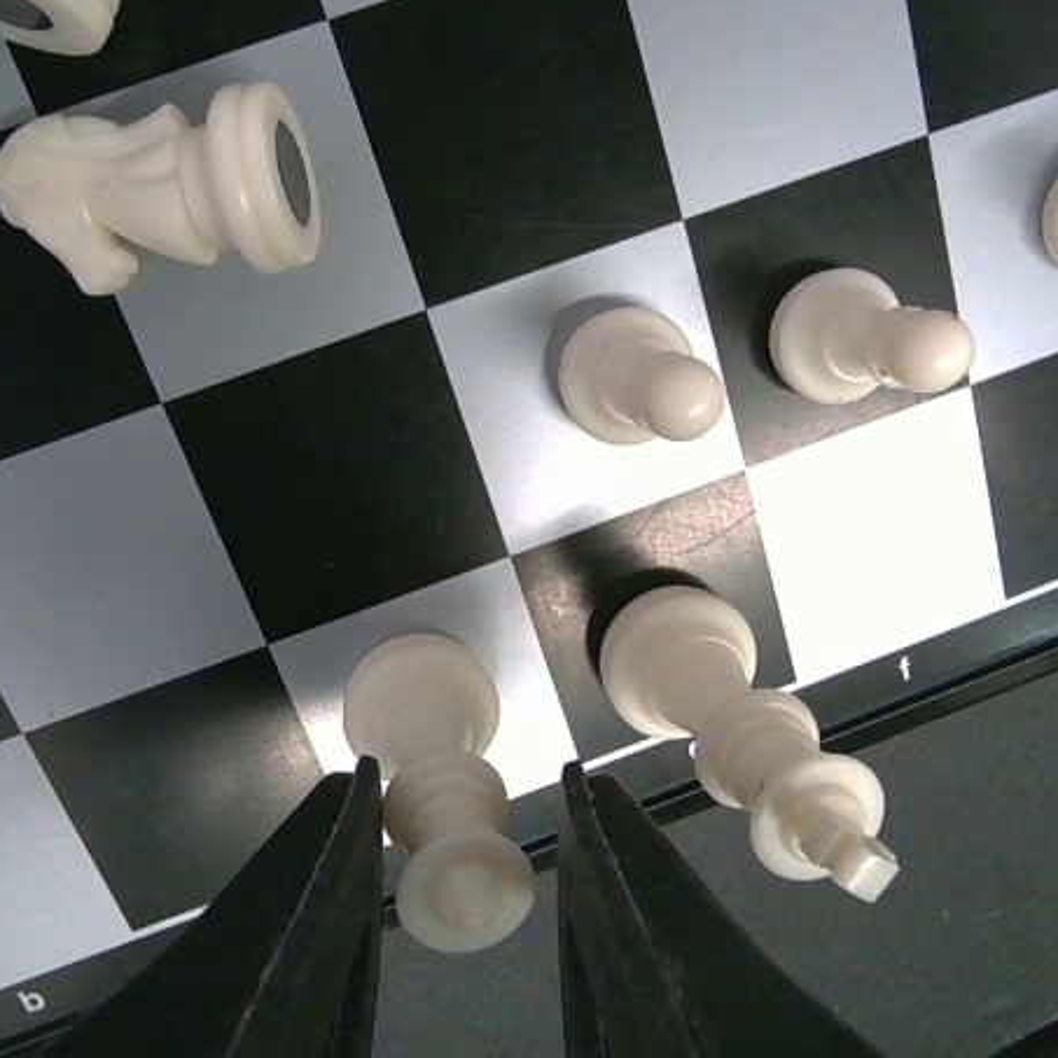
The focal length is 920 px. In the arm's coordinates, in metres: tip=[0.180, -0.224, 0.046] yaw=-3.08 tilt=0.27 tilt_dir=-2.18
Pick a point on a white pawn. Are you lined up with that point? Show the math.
White pawn: pixel (421, 697)
Where the gripper would land: (474, 819)
Error right in the picture ≈ -0.005 m
Error up in the picture ≈ 0.007 m
Picture right, in the arm's axes = (cos(yaw), sin(yaw)) = (cos(-3.08), sin(-3.08)) = (-0.998, -0.062)
Picture up, in the arm's axes = (-sin(yaw), cos(yaw)) = (0.062, -0.998)
Move = error right × picture right + error up × picture up = -0.005 × (-0.998, -0.062) + 0.007 × (0.062, -0.998) = (0.005, -0.007) m
Goal = tip + move = (0.180, -0.224) + (0.005, -0.007) = (0.185, -0.231) m
Length of the move = √(0.005² + (-0.007)²) = 0.009 m
Lined up (within 0.02 m)? 0.009 < 0.02, so yes
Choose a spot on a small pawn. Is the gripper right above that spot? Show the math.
Small pawn: pixel (846, 339)
Where the gripper would land: (474, 819)
Error right in the picture ≈ 0.043 m
Error up in the picture ≈ 0.048 m
Picture right, in the arm's axes = (cos(yaw), sin(yaw)) = (cos(-3.08), sin(-3.08)) = (-0.998, -0.062)
Picture up, in the arm's axes = (-sin(yaw), cos(yaw)) = (0.062, -0.998)
Move = error right × picture right + error up × picture up = 0.043 × (-0.998, -0.062) + 0.048 × (0.062, -0.998) = (-0.040, -0.051) m
Goal = tip + move = (0.180, -0.224) + (-0.040, -0.051) = (0.140, -0.275) m
Length of the move = √((-0.040)² + (-0.051)²) = 0.065 m
Lined up (within 0.02 m)? 0.065 ≥ 0.02, so no
